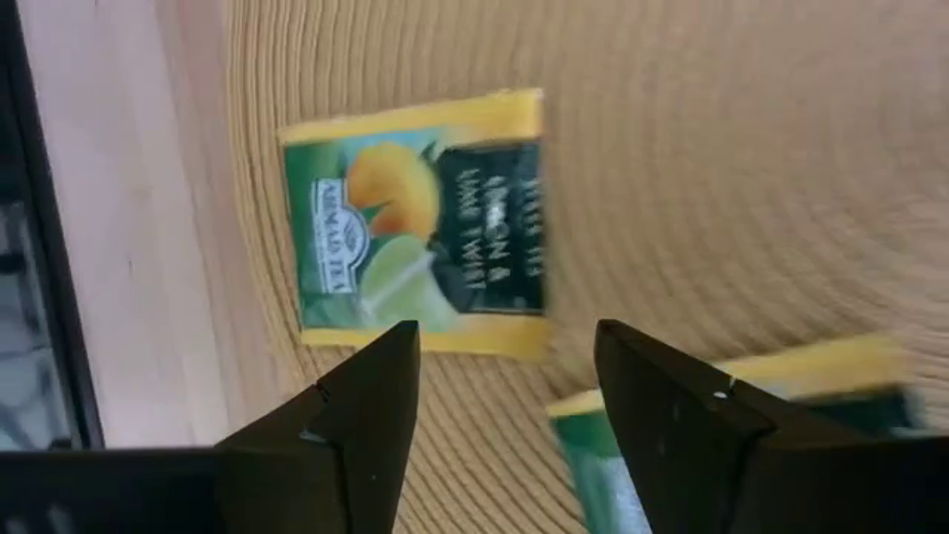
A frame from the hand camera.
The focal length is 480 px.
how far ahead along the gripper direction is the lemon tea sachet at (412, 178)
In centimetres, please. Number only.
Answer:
3.7
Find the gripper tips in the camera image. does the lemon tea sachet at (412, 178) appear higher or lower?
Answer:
higher
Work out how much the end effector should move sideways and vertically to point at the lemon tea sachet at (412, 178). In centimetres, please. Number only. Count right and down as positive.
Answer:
(-2.6, -3.2)
